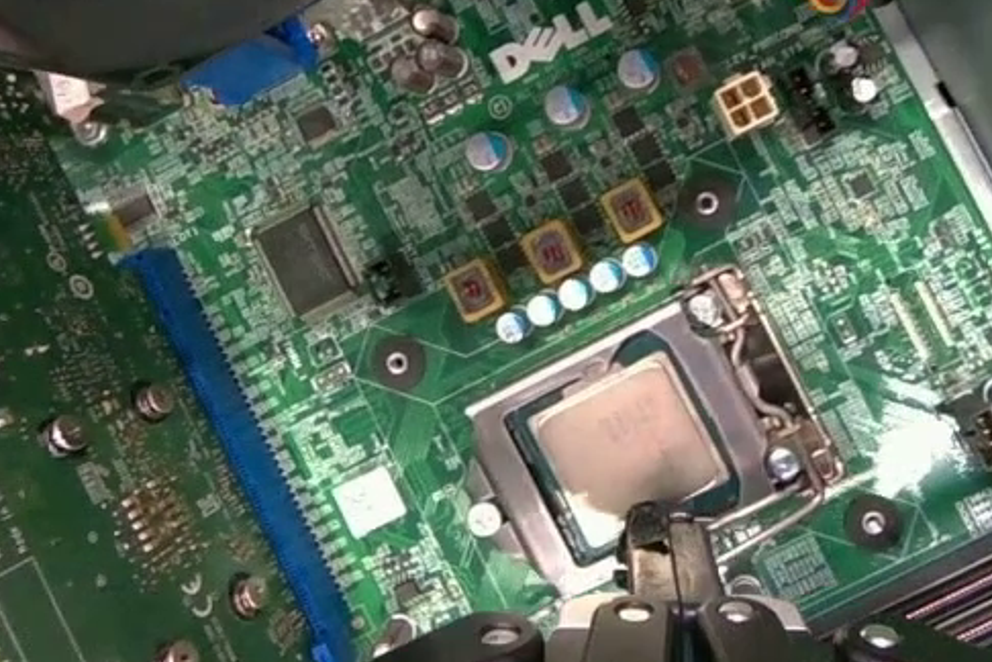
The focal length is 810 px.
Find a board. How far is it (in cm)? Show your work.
Location: (860, 242)
Edges: (288, 474), (936, 128)
Size in the image = √((936 - 288)² + (474 - 128)²) = 735 px
Physical size ≈ 16.0 cm
Depth = focal length · physical size / size in the image = 810 · 16.0 / 735 = 17.6 cm
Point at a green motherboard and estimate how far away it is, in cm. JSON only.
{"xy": [380, 262], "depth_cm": 16.8}
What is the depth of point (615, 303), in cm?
17.2
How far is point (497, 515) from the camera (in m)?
0.17
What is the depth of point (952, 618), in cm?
16.3
